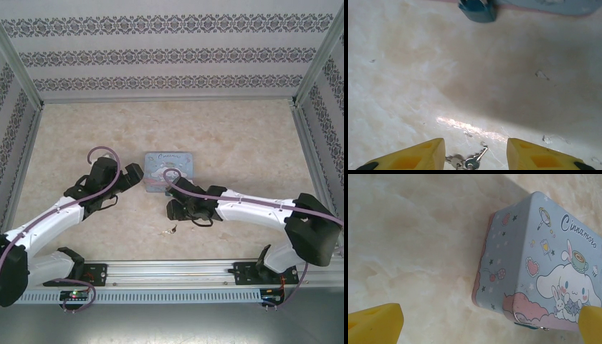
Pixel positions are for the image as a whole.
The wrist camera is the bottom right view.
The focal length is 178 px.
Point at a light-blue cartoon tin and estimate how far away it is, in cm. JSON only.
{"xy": [546, 270], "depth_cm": 17.5}
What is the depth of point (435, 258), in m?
0.188
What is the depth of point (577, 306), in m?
0.199
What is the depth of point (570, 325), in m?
0.188
